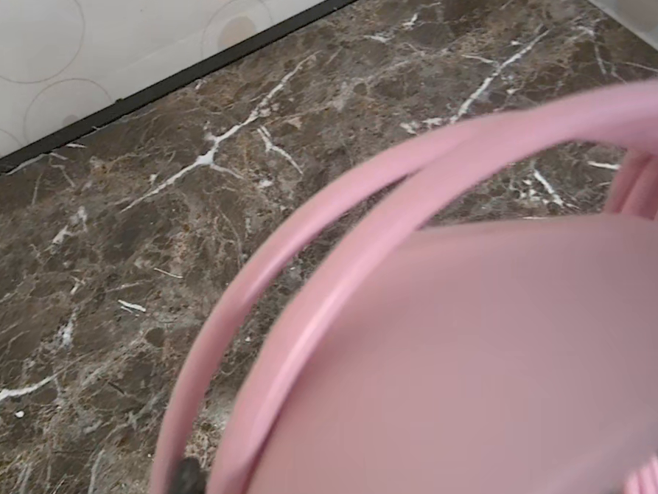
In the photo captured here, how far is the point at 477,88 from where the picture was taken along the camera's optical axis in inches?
22.71

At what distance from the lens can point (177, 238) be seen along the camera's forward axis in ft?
1.476

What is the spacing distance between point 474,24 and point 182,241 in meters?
0.425

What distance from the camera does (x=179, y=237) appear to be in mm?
450

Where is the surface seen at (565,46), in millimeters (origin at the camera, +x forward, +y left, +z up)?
(621, -258, 215)

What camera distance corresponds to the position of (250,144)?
0.505 meters

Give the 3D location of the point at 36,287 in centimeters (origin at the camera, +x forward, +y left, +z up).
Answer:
(40.7, 26.5, -3.6)

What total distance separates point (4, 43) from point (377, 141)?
1.242 ft

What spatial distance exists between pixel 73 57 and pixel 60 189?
13.0 cm

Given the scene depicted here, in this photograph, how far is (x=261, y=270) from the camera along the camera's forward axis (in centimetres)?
9.0

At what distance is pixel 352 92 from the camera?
0.552 metres

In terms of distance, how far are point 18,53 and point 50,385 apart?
0.292 metres

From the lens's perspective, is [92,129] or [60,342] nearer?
[60,342]

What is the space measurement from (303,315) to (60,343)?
1.305ft

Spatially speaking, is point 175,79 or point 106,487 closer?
point 106,487

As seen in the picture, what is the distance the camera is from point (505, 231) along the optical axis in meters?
0.086

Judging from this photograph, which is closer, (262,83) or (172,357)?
(172,357)

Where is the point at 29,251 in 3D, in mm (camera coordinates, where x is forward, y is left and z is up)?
(419, 282, -6)

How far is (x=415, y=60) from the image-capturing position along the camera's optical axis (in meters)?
0.585

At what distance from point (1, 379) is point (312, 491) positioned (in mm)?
417

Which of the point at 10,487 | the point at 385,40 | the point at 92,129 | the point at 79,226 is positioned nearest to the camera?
the point at 10,487

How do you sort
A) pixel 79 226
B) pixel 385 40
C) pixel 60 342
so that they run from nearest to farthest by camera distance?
pixel 60 342 → pixel 79 226 → pixel 385 40

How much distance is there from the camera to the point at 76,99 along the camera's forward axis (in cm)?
49.4
